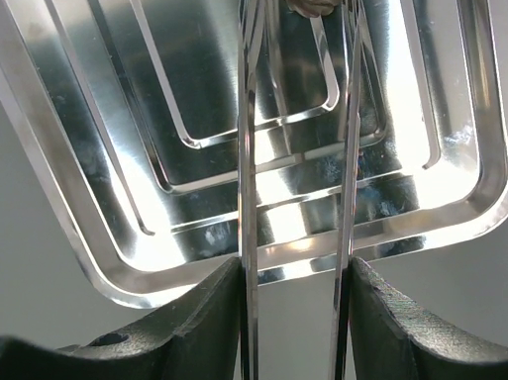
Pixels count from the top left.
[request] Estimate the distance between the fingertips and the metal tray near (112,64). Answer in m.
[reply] 0.150 m
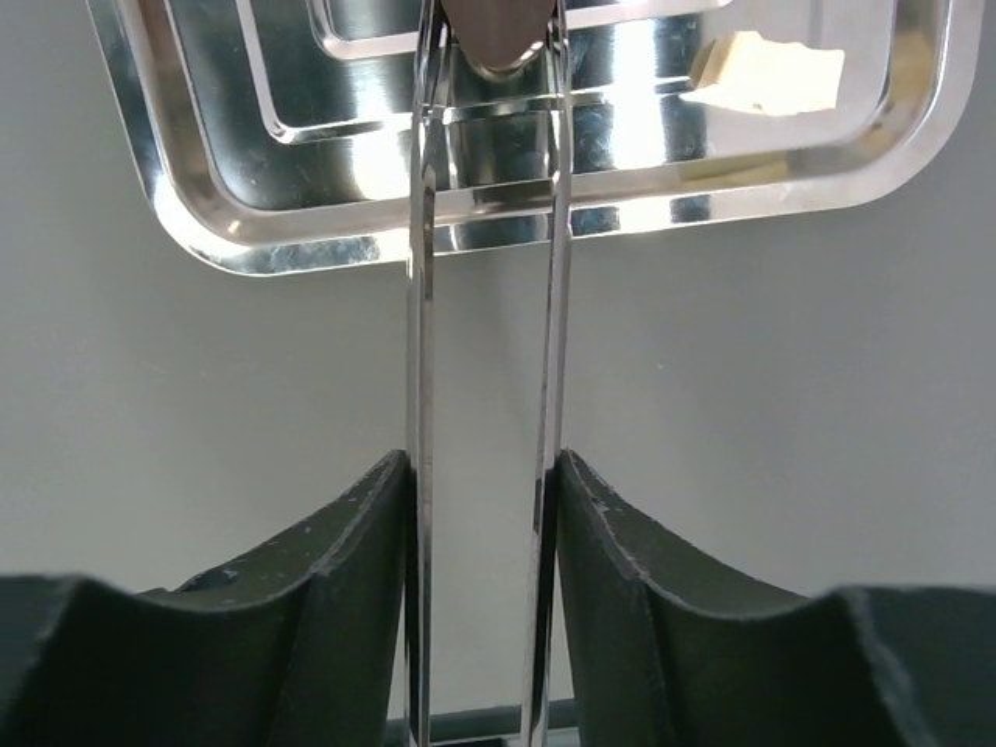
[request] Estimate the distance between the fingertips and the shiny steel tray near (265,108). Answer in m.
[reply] 0.137 m
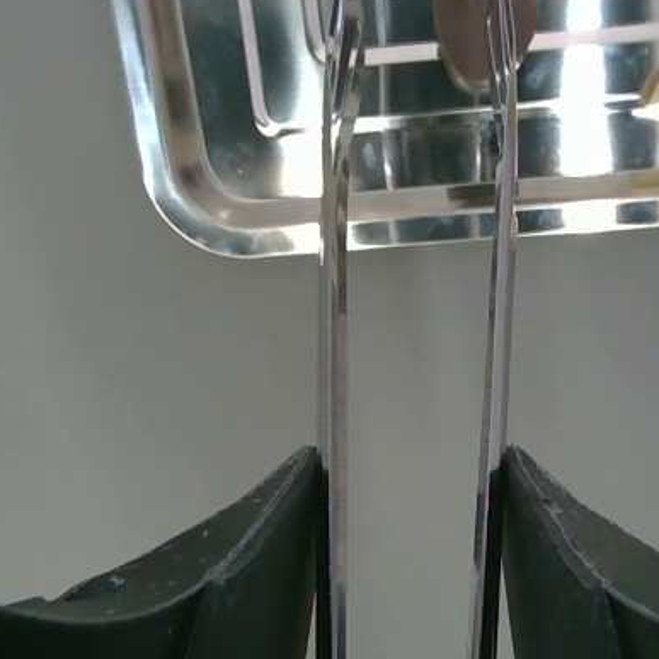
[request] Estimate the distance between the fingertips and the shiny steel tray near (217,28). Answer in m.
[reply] 0.174 m
